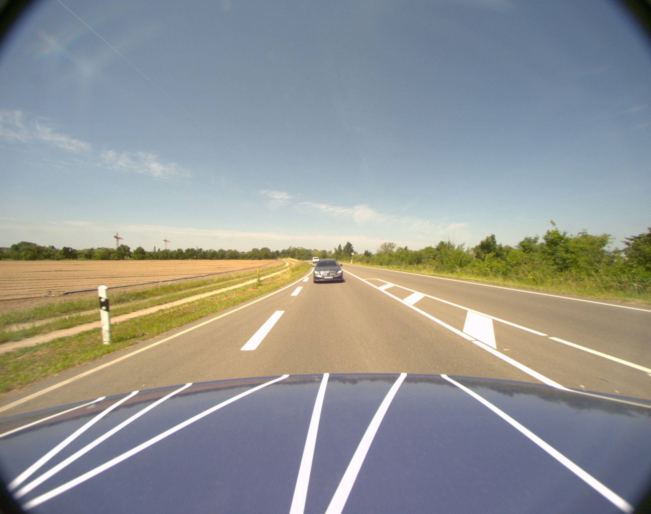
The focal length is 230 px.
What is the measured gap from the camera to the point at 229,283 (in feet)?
50.5

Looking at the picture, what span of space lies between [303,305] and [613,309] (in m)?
9.34

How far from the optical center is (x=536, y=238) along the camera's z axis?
2562 cm

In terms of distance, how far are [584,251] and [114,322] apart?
39.1 m

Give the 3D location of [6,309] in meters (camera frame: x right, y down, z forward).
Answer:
(-11.87, 1.86, 8.47)

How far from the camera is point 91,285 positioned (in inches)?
642

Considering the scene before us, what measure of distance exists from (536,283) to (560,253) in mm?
13673

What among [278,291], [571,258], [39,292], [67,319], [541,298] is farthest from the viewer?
[571,258]

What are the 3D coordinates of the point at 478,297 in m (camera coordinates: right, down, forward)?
(5.90, 1.46, 8.88)

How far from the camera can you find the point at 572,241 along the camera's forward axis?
2420 centimetres

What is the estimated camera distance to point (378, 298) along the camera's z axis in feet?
30.3

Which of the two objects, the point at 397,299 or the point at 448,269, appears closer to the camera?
the point at 397,299

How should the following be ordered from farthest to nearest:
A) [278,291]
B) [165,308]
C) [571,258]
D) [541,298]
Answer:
[571,258] > [278,291] > [165,308] > [541,298]

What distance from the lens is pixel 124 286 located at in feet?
50.7

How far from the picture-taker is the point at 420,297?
30.1 ft

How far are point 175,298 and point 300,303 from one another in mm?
6095

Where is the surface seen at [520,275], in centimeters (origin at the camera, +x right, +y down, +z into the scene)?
(1323, 110, 1563)

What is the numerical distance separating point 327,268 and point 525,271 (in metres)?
12.5

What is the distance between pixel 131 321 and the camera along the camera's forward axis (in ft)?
24.5

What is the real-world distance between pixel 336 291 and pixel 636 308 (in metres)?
9.76

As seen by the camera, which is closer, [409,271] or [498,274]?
[498,274]

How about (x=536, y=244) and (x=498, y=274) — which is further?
(x=536, y=244)

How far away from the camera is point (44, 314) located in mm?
7465
